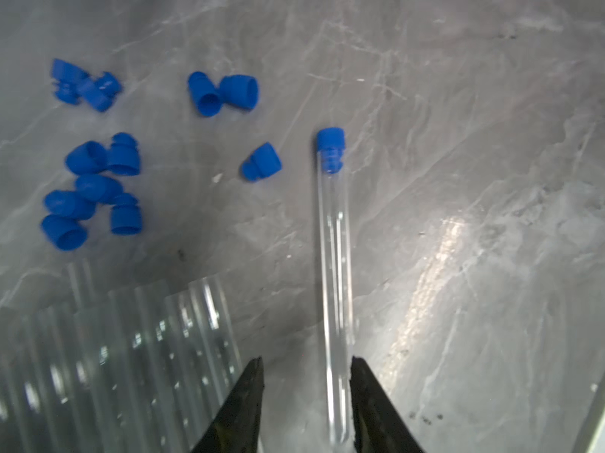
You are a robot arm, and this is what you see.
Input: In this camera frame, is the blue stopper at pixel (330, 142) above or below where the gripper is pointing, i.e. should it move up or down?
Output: In the camera picture, the vertical way to aim at the blue stopper at pixel (330, 142) is up.
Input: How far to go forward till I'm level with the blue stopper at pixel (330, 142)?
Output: Projected onto the approach axis, the distance from the fingertips to the blue stopper at pixel (330, 142) comes to 7.8 cm.
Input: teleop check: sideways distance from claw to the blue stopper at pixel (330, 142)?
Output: The side offset from the fingertips to the blue stopper at pixel (330, 142) works out to 1.0 cm right.
